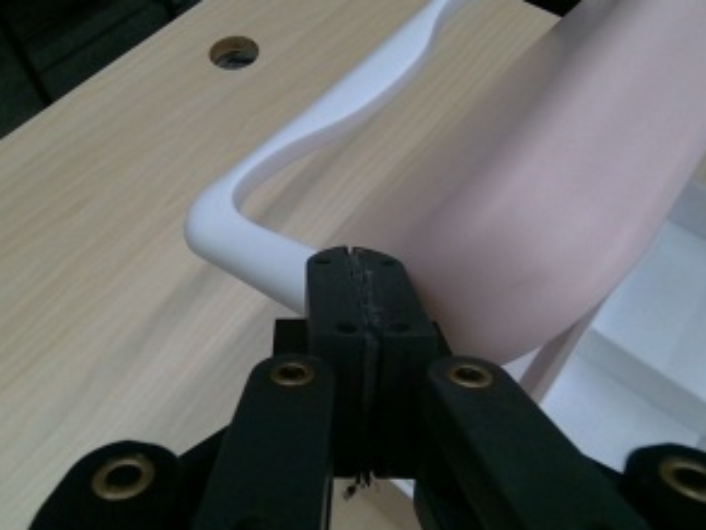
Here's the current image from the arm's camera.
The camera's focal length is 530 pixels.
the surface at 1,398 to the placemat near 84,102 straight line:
Not found
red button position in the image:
Not in frame
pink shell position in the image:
564,194
